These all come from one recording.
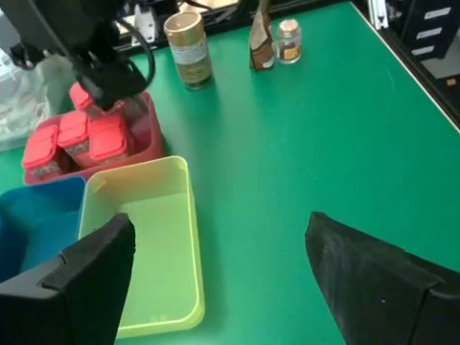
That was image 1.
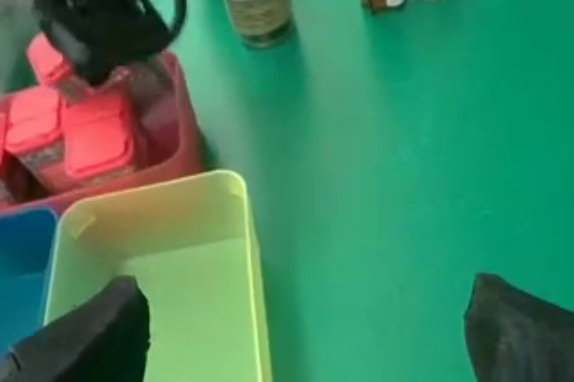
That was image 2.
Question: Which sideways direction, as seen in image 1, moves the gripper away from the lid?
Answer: right

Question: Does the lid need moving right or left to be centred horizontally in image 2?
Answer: right

